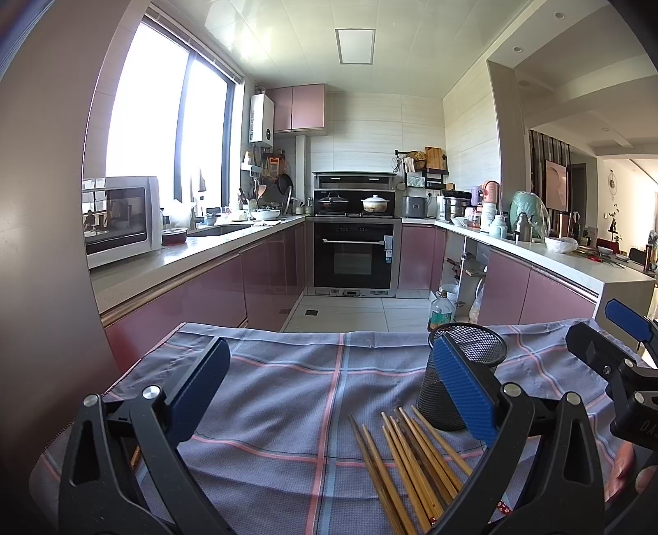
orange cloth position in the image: not in this picture
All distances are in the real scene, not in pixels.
straight-line distance point x=287, y=301 to point x=493, y=318: 1.42 m
